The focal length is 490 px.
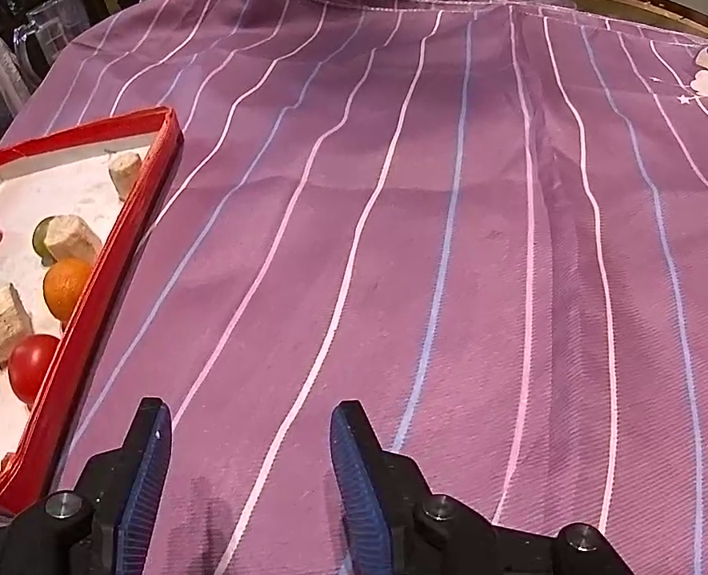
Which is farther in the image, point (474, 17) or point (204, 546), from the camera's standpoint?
point (474, 17)

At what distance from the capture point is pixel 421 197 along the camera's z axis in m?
0.266

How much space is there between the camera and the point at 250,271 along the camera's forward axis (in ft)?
0.792

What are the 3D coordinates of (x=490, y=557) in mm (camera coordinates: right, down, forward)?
(25, 43, 70)

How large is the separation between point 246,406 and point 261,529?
2.07 inches

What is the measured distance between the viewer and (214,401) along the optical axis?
0.192 m

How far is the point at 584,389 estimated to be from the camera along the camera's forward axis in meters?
0.177

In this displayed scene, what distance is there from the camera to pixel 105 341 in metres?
0.218

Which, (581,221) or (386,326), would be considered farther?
(581,221)

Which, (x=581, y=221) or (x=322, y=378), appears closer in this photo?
(x=322, y=378)

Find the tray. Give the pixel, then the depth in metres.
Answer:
(87,325), 0.205 metres

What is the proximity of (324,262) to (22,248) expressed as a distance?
0.707 ft

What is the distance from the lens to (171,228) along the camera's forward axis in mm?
273

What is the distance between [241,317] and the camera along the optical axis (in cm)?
22.3

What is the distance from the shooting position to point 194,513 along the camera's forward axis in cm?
15.9

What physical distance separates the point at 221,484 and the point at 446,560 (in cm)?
11.9

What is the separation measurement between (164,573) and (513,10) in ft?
1.751

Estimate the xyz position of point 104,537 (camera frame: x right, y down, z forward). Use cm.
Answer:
(-3.8, 4.0, 6.3)
